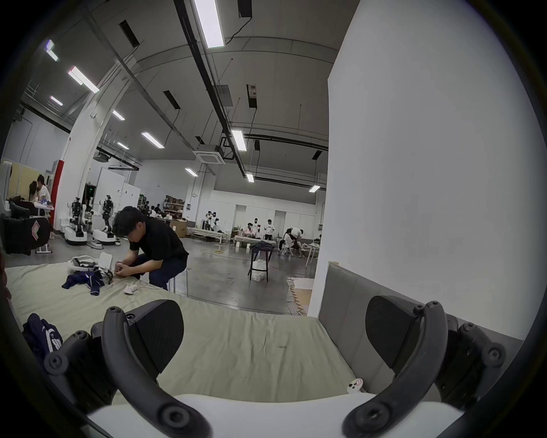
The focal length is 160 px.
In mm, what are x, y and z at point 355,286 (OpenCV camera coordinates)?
(352, 287, 606)

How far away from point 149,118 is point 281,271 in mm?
8229

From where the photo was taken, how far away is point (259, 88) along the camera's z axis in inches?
162.51

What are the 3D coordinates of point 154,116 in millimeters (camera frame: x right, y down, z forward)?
(-5188, -4464, 4843)

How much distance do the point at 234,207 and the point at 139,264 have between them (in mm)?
7098

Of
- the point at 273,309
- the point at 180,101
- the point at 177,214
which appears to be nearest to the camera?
the point at 273,309

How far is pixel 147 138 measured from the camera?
3986mm

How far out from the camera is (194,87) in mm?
3836

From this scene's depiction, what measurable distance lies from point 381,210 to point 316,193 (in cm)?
828.4

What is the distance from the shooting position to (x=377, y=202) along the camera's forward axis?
2.150 ft

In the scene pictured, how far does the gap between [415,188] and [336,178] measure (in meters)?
0.852

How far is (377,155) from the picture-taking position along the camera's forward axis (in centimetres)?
66.8

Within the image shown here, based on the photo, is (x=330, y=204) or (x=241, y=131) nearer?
(x=330, y=204)

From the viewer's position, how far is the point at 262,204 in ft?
26.956

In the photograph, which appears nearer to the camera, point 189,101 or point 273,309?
point 273,309

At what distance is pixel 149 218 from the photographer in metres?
1.072

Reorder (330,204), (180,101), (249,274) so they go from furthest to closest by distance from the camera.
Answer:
(180,101)
(249,274)
(330,204)

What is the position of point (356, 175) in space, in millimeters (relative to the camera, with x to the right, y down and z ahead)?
(515, -270, 897)

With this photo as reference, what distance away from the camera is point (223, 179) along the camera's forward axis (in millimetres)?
8282

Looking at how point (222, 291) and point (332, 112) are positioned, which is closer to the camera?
point (332, 112)

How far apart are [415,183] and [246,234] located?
7.723 m

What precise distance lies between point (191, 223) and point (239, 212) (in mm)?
2614

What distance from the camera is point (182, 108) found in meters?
4.882
